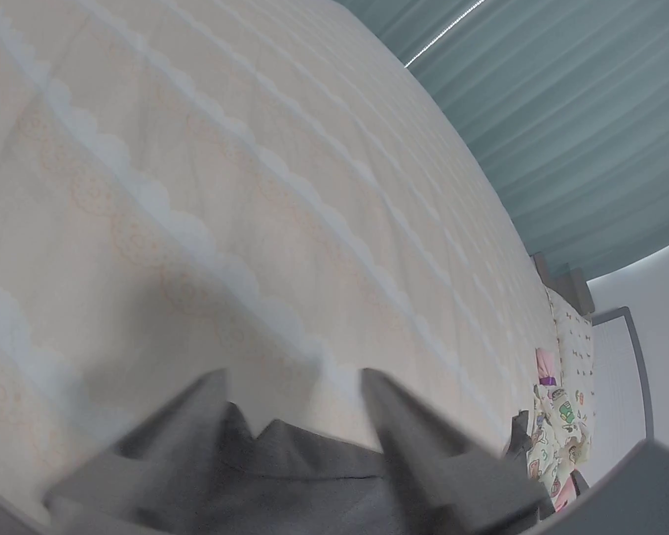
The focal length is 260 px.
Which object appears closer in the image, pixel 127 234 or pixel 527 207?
pixel 127 234

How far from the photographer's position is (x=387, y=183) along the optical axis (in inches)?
9.96

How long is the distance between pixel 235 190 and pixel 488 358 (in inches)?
13.60

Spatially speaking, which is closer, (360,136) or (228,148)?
(228,148)

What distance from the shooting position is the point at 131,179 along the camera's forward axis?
90mm

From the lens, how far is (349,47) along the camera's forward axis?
403mm

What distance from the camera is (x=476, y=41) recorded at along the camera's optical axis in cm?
82.6

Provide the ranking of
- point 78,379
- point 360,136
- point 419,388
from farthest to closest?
point 360,136, point 419,388, point 78,379

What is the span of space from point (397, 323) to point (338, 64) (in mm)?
362

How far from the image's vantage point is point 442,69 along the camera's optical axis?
97.2 centimetres

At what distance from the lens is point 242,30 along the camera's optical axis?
19.2 cm

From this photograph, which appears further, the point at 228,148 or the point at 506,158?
the point at 506,158

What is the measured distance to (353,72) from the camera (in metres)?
0.34

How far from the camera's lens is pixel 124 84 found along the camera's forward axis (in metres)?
0.09

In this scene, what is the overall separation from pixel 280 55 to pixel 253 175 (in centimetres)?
19.3

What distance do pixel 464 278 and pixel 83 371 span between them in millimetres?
357

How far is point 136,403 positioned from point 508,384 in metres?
0.45

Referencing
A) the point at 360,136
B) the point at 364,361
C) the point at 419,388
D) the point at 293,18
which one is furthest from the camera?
the point at 293,18

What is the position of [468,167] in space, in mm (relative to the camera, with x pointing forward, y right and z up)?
(666, 390, 275)

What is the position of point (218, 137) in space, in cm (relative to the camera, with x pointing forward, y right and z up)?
(13.0, -6.8, 7.8)

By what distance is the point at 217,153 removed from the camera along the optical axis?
12.7 centimetres

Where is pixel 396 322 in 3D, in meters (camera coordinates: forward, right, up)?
(0.188, 0.046, -0.040)

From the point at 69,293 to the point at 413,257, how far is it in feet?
0.79
